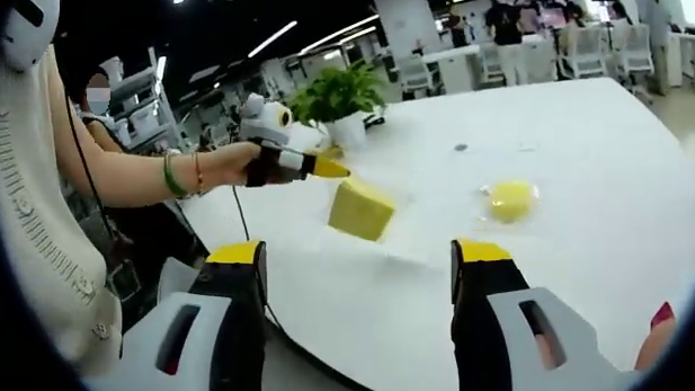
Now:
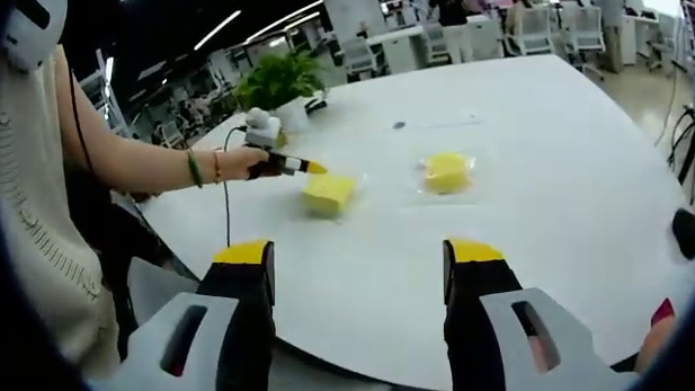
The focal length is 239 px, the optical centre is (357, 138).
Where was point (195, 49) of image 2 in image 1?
[249, 56]
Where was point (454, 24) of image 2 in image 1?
[509, 43]
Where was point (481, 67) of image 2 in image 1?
[536, 89]
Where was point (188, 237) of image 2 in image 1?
[230, 240]
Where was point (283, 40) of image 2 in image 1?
[338, 53]
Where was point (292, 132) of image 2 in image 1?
[349, 147]
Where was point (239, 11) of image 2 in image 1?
[295, 22]
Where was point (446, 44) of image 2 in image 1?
[501, 64]
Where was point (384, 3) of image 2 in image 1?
[439, 21]
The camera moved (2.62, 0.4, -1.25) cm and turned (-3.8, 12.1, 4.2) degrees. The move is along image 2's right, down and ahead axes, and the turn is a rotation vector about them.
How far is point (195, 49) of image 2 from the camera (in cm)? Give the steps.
Same point in image 1: (249, 56)
Lens distortion: too large to triangulate
Depth: about 446.5 cm
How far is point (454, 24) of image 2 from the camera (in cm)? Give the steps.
Same point in image 1: (509, 43)
Lens distortion: too large to triangulate
Depth: about 245.0 cm
